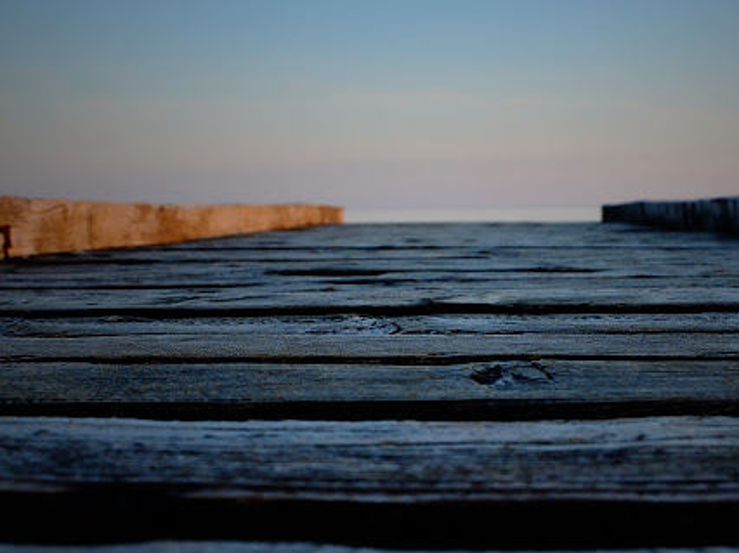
Q: Need the knot in wood @ (510,375)'s length.
A. 60 mm
B. 105 mm
A: A
Q: The knot in wood @ (510,375) is how far from the camera?
A. 863 mm
B. 411 mm
C. 596 mm
D. 284 mm
A: C
